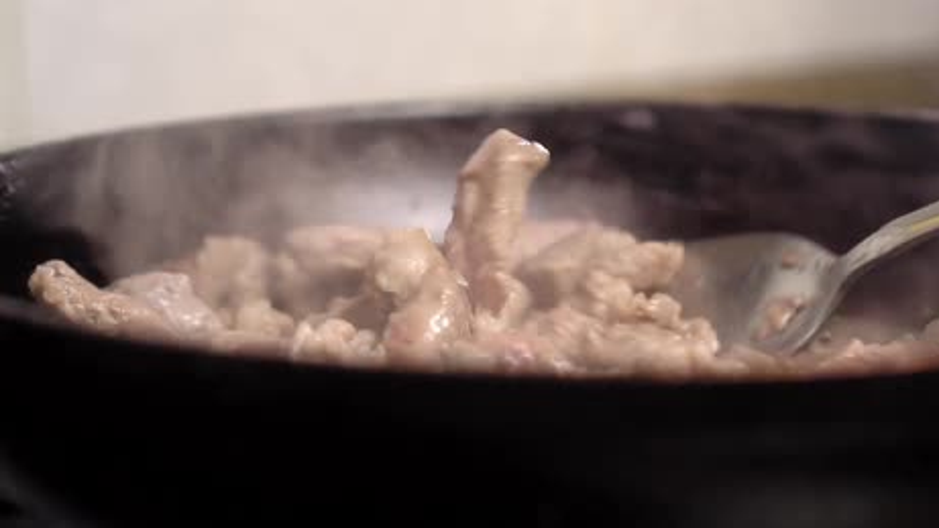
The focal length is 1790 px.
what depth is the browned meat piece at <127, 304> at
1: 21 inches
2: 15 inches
2
